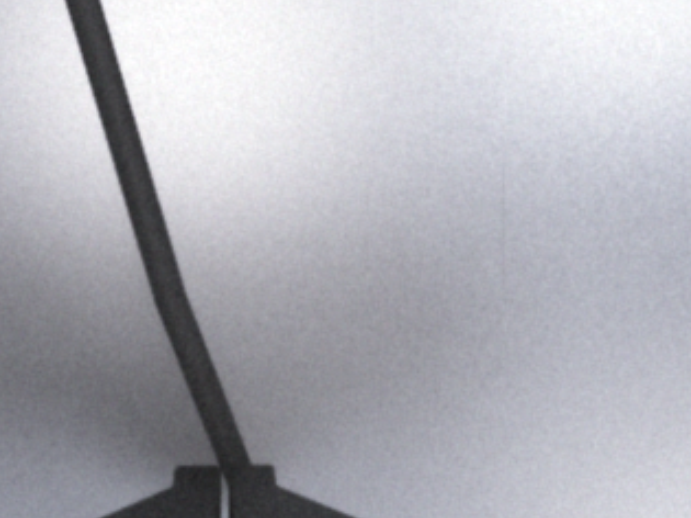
Q: Estimate the camera's range to point (x=128, y=84). Answer in centimetres. Round it.
A: Approx. 12cm
Q: Depth estimate for point (x=424, y=198), please. Answer in centimetres. Round it.
A: Approx. 13cm
Q: From this vantage point, how far off is point (x=196, y=115)? Answer in centimetres. Round it.
A: Approx. 12cm
Q: Report the depth value at point (x=384, y=429). Answer in centimetres. Round it.
A: Approx. 14cm
Q: What distance separates point (x=384, y=429) from point (x=409, y=132)? Answer in centimetres. Round it.
A: Approx. 4cm
Q: Quick one: depth of point (x=176, y=356)? Answer in centimetres. Round it.
A: Approx. 13cm
Q: What distance separates point (x=409, y=132) from the camera? Answer in centimetres. Round it.
A: Approx. 13cm
Q: How far off is point (x=510, y=288) from point (x=196, y=115)? Answer in centimetres. Round it.
A: Approx. 5cm
